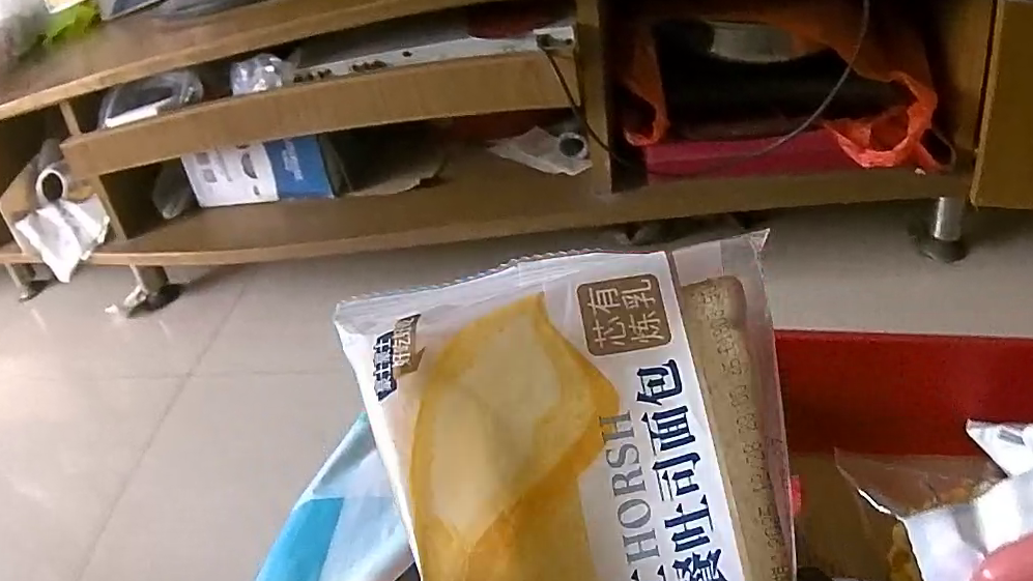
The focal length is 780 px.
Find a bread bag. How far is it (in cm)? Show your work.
Position in the image: (584, 533)
Opposite edges: (413, 550), (793, 507)
Size in the image = √((793 - 413)² + (550 - 507)²) = 382 px
Real size ≈ 7.0 cm
Depth = focal length · real size / size in the image = 780 · 7.0 / 382 = 14.3 cm
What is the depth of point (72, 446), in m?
0.825
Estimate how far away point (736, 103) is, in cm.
77.6
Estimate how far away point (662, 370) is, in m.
0.150
